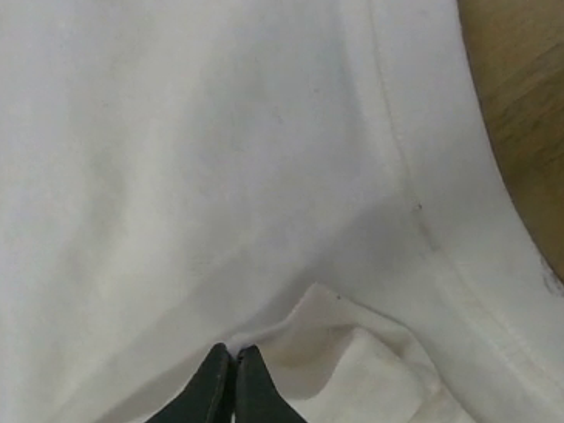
Pixel column 198, row 73 has a depth from the camera of eighteen centimetres.
In camera coordinates, pixel column 61, row 335 has a depth of twenty-one centimetres.
The distance from the camera to pixel column 241, row 252 is nineteen centimetres.
Going straight from pixel column 2, row 99 to pixel column 241, row 252 covers nine centimetres.
From where the picture was taken, pixel column 2, row 99 is about nineteen centimetres away.
distance from pixel column 278, row 27 to pixel column 64, row 289 is roughly eleven centimetres
Pixel column 64, row 289 appears at a camera distance of twenty-one centimetres.
The straight-line distance between pixel column 127, row 224 and pixel column 61, row 335 is five centimetres.
